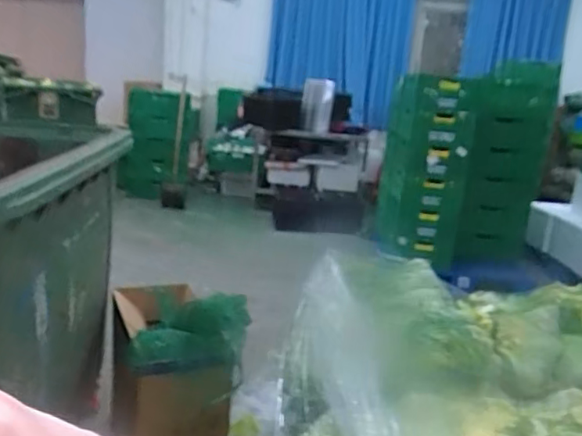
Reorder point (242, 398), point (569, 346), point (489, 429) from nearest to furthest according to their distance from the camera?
point (489, 429) → point (569, 346) → point (242, 398)

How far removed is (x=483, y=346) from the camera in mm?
1513

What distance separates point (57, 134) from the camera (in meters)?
2.02

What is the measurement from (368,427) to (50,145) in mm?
1538

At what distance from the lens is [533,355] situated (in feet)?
5.67

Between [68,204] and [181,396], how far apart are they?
0.65 metres

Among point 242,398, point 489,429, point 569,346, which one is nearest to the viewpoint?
point 489,429

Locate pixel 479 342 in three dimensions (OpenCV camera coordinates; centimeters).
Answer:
(50.0, 33.0, 151.6)

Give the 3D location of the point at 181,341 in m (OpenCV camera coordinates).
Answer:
(-0.327, 0.367, 1.706)

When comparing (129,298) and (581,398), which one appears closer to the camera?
(581,398)

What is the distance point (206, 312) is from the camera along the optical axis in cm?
179.7

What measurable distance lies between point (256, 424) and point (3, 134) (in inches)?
53.52

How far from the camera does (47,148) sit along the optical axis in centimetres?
202.8

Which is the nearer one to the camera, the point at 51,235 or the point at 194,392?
the point at 51,235

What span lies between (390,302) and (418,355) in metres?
0.39

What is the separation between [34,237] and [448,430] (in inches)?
39.38

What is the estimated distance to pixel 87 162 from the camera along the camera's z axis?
1.46 meters

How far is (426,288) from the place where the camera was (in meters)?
1.83

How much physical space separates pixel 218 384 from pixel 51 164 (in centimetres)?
74.8

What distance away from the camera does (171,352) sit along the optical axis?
1.70 m

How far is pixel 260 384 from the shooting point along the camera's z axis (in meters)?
2.06

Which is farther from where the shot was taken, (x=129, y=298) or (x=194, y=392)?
(x=129, y=298)

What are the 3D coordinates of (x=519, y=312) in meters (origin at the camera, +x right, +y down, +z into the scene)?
(0.747, 0.310, 1.870)
